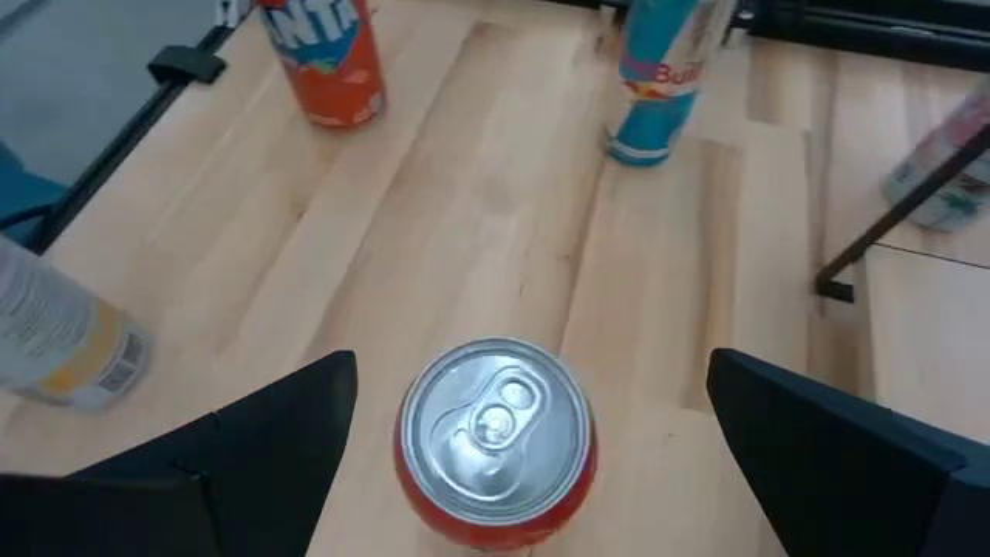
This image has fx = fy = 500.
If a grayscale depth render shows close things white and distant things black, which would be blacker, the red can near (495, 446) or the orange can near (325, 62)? the orange can
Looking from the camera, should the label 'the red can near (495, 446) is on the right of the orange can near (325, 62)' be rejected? no
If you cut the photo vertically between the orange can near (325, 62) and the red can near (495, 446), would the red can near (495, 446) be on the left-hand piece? no
